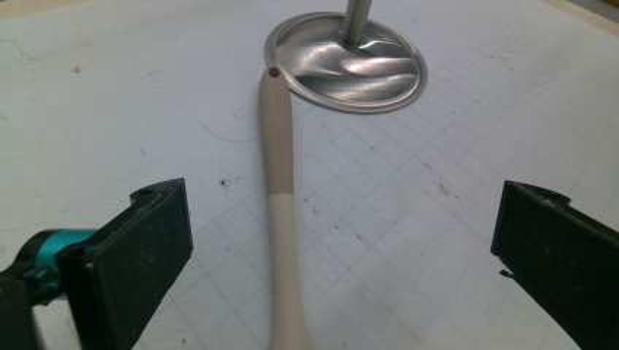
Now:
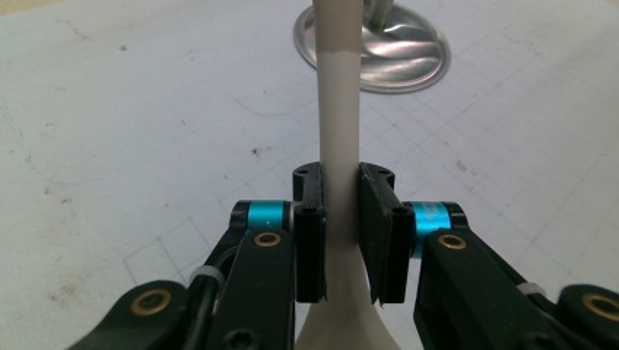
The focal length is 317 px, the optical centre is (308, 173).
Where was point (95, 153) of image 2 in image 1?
[39, 192]
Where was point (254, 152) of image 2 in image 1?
[222, 183]
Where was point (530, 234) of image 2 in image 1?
hidden
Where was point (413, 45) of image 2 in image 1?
[389, 62]
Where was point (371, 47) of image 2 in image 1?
[346, 64]
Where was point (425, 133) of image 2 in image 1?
[405, 155]
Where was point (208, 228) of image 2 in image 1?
hidden
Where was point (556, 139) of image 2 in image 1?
[537, 156]
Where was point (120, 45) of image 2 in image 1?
[73, 67]
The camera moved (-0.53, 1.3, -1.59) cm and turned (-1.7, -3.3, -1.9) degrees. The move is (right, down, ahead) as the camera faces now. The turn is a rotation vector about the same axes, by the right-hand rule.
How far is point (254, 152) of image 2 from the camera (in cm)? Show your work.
Same point in image 1: (222, 183)
Lens distortion: small
Without the rotation = (222, 183) rotated by (1.7, 3.3, 1.9) degrees = (241, 171)
Parallax in y = 171 - 152 = 19 px
Pixels from centre = 171 - 173 = -2 px
Depth = (focal length × move down - pixels from centre × move ahead) / parallax = (317 × 1.3 - (-2) × (-1.59)) / 19 = (412.1 - 3.18) / 19 = 408.92 / 19 = 21.5 cm
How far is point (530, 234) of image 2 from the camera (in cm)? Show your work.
Same point in image 1: hidden, so can't triangulate
Depth by eye ≈ 19.6 cm
